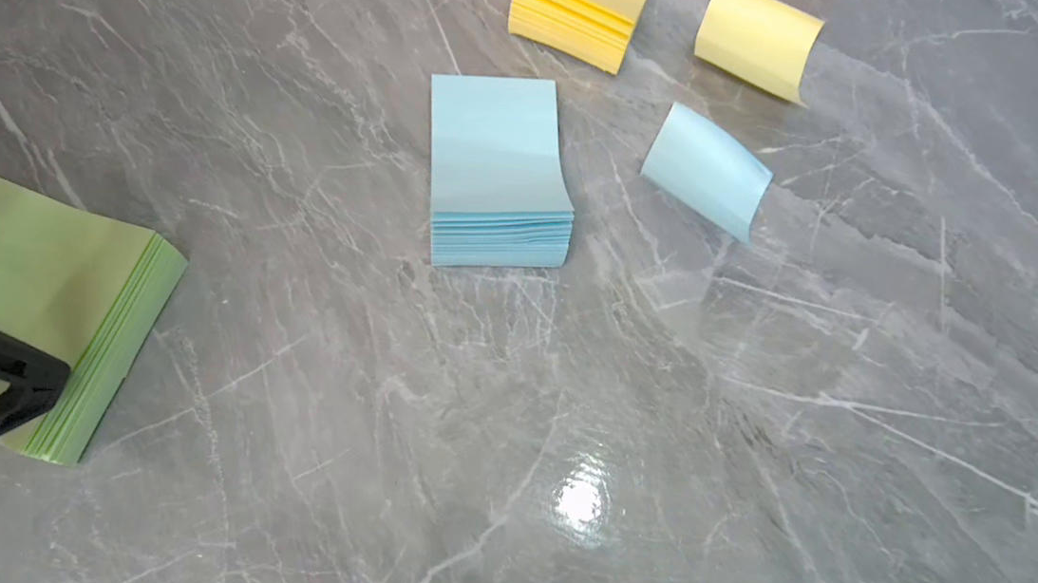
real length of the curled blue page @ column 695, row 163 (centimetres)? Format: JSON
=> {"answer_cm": 5.1}
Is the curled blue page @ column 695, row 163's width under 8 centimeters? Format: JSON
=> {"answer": true}
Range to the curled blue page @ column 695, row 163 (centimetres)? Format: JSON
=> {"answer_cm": 27.0}
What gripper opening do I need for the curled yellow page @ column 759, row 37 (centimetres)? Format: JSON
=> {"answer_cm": 5.1}
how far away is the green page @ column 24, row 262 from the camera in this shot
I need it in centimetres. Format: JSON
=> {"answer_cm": 22.2}
